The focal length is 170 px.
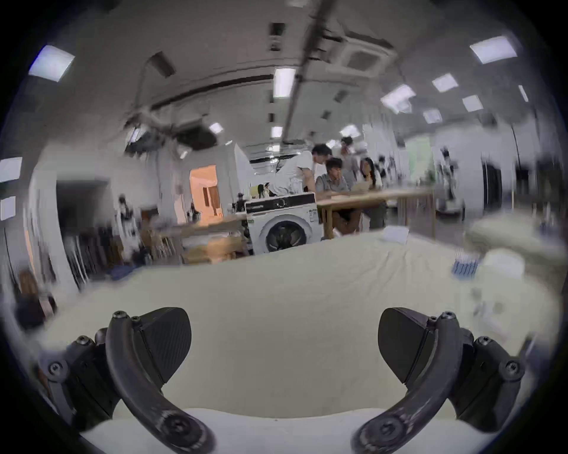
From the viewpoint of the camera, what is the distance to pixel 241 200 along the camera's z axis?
269.2cm

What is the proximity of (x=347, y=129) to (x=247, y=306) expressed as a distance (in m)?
8.27

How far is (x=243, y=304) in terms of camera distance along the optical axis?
0.45 metres

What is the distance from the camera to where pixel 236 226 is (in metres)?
1.51

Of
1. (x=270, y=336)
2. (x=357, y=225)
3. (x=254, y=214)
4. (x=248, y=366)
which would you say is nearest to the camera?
(x=248, y=366)

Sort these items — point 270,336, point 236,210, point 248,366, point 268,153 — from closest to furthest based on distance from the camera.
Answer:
point 248,366 < point 270,336 < point 236,210 < point 268,153

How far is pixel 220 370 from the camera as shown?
233 millimetres

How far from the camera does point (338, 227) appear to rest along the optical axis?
2.00 metres

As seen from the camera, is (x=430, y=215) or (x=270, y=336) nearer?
(x=270, y=336)

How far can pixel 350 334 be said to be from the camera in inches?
11.05

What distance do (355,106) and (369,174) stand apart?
19.119 ft

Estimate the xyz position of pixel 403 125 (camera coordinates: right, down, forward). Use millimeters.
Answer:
(5021, -4300, 5054)

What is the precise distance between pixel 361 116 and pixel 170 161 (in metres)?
7.58

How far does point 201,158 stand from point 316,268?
656.6 centimetres

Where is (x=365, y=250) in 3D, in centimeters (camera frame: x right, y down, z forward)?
(35.6, 10.1, 67.9)

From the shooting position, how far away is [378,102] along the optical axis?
4838mm

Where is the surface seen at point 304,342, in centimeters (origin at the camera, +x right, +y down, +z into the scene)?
(4.3, 23.4, 28.9)

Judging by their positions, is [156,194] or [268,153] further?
[268,153]

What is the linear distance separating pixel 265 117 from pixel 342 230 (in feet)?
21.34

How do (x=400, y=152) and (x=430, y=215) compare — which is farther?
(x=400, y=152)

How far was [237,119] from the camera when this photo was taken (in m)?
6.09

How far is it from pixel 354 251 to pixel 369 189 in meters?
1.63

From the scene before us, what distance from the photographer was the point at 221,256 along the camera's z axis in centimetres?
146.5
